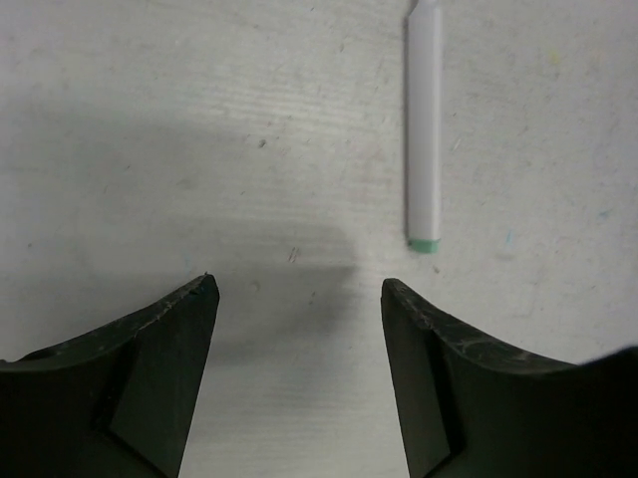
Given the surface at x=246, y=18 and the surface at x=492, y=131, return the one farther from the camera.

surface at x=492, y=131

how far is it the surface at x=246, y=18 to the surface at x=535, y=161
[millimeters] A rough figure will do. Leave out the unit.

138

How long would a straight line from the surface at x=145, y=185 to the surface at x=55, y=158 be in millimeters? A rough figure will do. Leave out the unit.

29

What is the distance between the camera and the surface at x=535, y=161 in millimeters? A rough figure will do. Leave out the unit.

177

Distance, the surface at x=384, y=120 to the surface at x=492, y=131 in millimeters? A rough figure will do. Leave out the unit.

51

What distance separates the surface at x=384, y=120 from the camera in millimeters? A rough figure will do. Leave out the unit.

155

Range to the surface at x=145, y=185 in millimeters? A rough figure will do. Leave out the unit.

139

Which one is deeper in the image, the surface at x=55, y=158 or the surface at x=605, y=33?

surface at x=605, y=33

